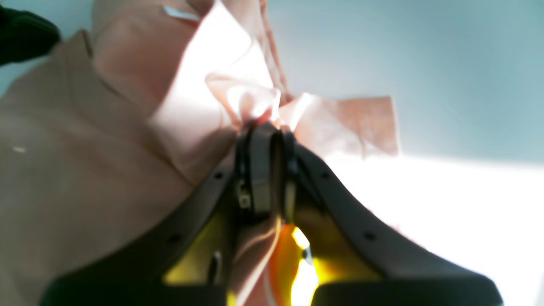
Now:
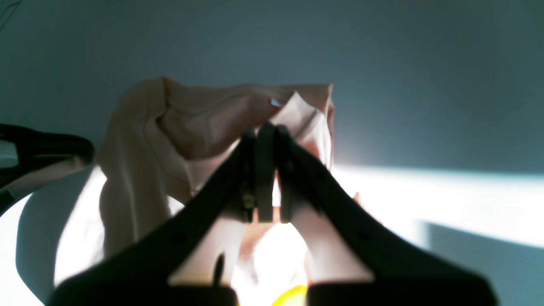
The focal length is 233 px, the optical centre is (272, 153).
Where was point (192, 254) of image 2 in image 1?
on the gripper
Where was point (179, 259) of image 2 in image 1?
on the gripper
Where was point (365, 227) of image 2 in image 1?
on the gripper
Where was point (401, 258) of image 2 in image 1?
on the gripper
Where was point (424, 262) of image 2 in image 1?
on the gripper
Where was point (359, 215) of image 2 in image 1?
on the gripper
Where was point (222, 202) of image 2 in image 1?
on the gripper
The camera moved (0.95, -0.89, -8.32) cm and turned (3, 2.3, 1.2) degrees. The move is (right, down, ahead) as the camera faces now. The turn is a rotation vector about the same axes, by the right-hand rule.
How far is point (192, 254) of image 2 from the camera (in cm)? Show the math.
In image 1: it moves with the camera, so can't triangulate
Estimated depth ≈ 5.3 cm
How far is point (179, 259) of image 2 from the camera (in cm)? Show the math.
In image 1: it moves with the camera, so can't triangulate
Estimated depth ≈ 5.1 cm
